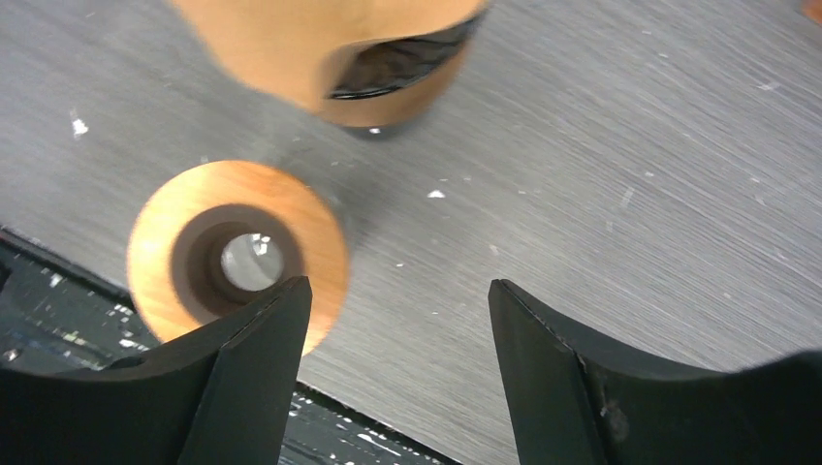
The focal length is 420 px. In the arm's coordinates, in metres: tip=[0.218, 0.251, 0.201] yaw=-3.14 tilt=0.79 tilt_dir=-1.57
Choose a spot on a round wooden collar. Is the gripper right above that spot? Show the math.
Round wooden collar: at (230, 199)
Spot straight below the gripper: (399, 239)
Offset right in the image ≈ -0.075 m
Offset up in the image ≈ 0.032 m
Image right, in the arm's axes = (cos(yaw), sin(yaw)) = (cos(-3.14), sin(-3.14)) = (-1.000, -0.002)
Image up, in the arm's axes = (-sin(yaw), cos(yaw)) = (0.002, -1.000)
Move = offset right × image right + offset up × image up = -0.075 × (-1.000, -0.002) + 0.032 × (0.002, -1.000) = (0.075, -0.032) m
Target = tip + move = (0.218, 0.251) + (0.075, -0.032) = (0.293, 0.219) m
Length of the move = √(0.075² + (-0.032)²) = 0.082 m
Lined up (within 0.02 m)? 0.082 ≥ 0.02, so no
